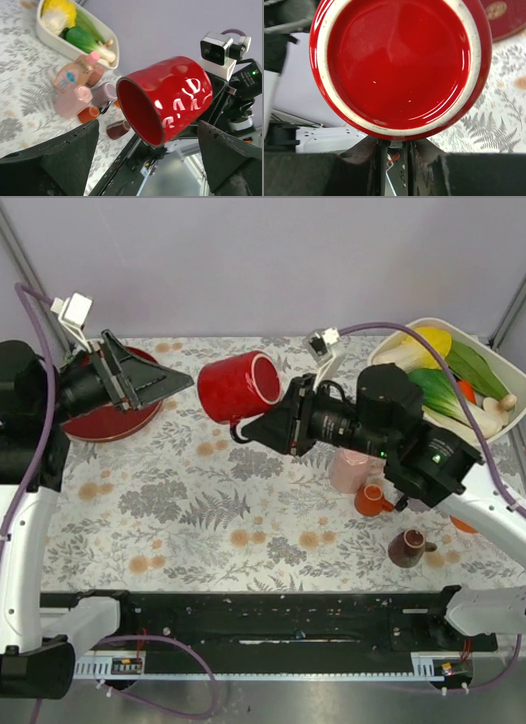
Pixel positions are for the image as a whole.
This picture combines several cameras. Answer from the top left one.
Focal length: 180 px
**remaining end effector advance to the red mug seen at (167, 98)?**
Estimated 2.4 centimetres.

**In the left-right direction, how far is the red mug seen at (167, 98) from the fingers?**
About 1.9 centimetres to the right, I think.

